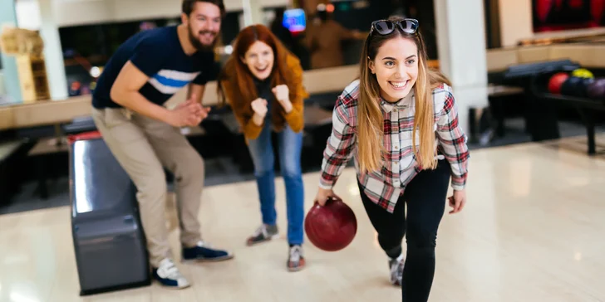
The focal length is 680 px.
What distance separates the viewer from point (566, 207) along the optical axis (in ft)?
15.3

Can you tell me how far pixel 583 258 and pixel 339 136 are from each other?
5.64ft

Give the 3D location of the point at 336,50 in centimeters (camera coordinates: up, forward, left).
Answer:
(160, 1080, -54)

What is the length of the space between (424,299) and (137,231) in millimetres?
1928

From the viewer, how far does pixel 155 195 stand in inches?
153

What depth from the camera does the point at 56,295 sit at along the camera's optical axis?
3.99m

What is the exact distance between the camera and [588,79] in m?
6.25

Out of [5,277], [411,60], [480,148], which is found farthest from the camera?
[480,148]

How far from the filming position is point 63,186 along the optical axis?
780 centimetres

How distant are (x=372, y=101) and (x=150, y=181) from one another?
1725 millimetres

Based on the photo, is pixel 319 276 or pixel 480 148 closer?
pixel 319 276

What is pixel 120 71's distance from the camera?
376 centimetres

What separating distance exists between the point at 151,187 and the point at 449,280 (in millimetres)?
1704

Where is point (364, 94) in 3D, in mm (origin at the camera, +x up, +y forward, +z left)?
(218, 2619, -237)

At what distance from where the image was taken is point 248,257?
171 inches

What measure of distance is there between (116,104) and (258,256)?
1287 mm

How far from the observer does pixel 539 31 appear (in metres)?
11.3

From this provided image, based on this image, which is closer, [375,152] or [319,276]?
[375,152]

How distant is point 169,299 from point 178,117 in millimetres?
999

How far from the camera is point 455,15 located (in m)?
7.52

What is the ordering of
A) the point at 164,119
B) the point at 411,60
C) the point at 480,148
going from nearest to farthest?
1. the point at 411,60
2. the point at 164,119
3. the point at 480,148

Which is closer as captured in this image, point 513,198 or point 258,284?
point 258,284

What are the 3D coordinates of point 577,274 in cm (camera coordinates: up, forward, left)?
(-62, 342, -137)
